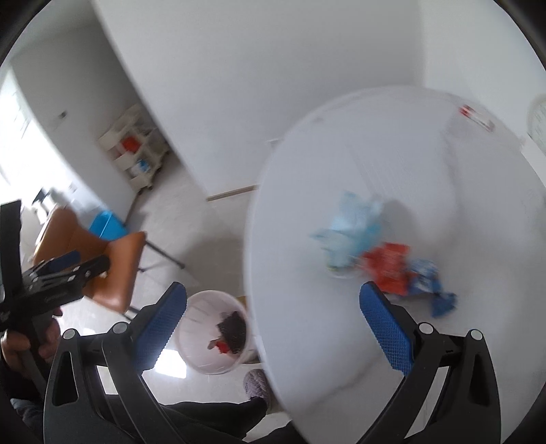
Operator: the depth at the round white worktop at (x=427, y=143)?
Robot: 15.8 in.
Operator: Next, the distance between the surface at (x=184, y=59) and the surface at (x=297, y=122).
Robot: Somewhere around 28.8 in.
